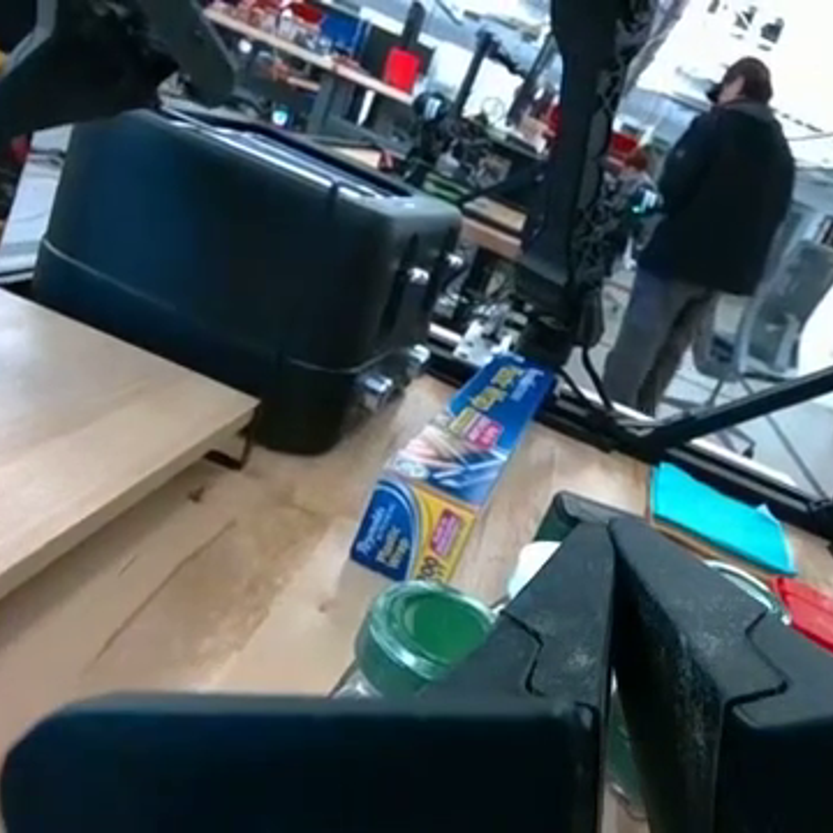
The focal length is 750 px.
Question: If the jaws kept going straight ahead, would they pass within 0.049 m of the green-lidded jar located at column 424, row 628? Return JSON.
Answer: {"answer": false}

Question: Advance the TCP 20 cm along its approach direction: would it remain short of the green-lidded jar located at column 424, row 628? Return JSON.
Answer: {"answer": false}

